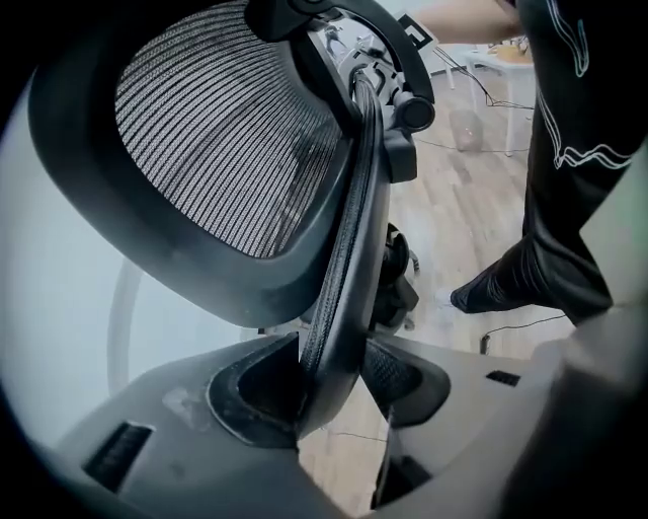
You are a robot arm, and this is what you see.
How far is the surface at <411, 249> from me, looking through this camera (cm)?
around 100.0 centimeters

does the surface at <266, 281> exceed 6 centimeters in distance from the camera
yes

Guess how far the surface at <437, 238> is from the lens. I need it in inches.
around 35.2 inches

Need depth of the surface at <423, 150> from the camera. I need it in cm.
around 116.2 centimeters

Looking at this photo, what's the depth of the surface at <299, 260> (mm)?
around 124 millimeters

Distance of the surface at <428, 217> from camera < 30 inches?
no

